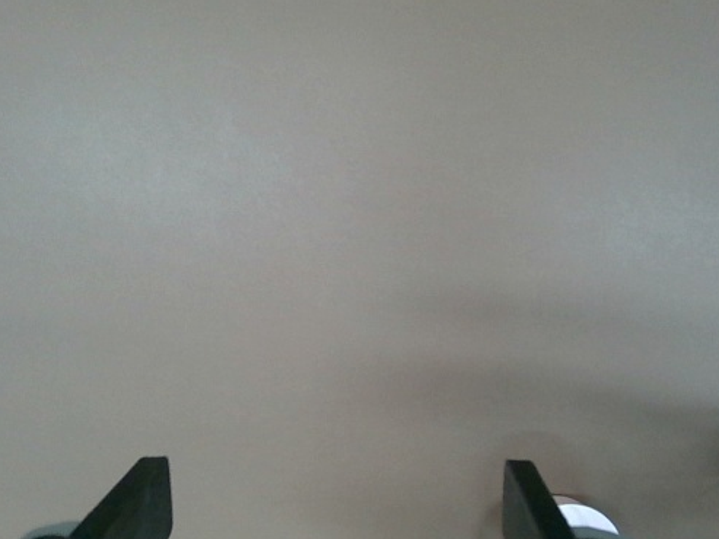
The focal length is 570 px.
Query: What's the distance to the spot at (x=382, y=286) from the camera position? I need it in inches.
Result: about 23.2 inches
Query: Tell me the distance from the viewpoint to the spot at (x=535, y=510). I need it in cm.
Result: about 12.1 centimetres
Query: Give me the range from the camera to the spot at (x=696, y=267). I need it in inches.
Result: about 23.3 inches
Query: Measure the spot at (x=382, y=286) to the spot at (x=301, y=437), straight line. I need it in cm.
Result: about 18.3 centimetres
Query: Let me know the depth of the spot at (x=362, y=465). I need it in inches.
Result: about 23.7 inches
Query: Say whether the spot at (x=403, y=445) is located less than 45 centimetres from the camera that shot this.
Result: nope
